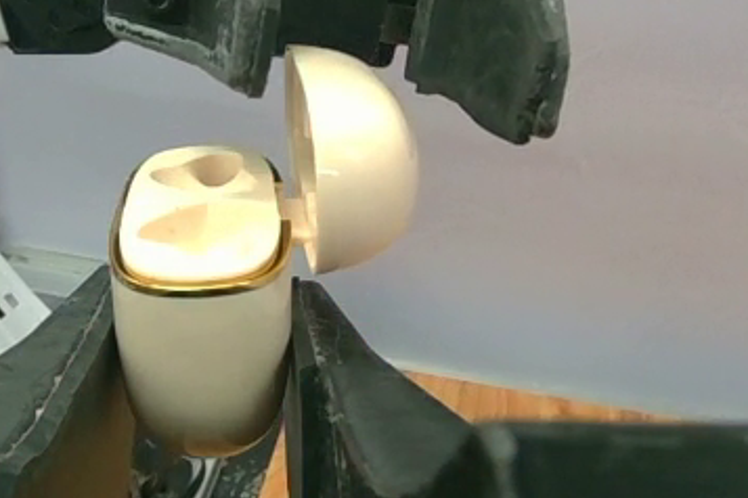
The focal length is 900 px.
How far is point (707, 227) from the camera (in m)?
0.663
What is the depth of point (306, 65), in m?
0.120
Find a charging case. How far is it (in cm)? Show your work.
Position in the image: (210, 224)
Opposite edges: (132, 402), (364, 63)
Span in the image = sqrt((364 - 132)^2 + (402 - 63)^2) = 411 px
Actual span ≈ 5.2 cm
Distance = focal length * actual span / span in the image = 900 * 5.2 / 411 = 11.4 cm
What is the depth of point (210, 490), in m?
0.627
